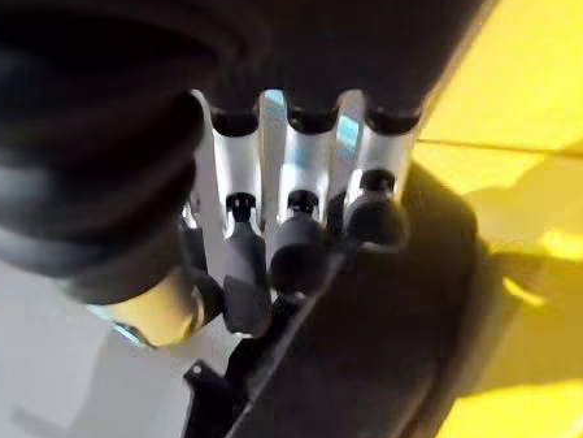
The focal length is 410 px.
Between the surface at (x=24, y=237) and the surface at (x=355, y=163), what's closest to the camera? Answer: the surface at (x=24, y=237)
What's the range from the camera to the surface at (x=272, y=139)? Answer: about 15.4 centimeters
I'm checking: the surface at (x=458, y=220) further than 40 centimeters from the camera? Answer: no
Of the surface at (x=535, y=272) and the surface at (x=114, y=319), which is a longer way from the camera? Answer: the surface at (x=535, y=272)
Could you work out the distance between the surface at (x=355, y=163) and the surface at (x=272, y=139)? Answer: about 4.5 centimeters
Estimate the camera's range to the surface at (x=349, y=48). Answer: about 8.1 centimeters
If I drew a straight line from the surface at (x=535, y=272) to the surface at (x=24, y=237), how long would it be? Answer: about 14.0 centimeters
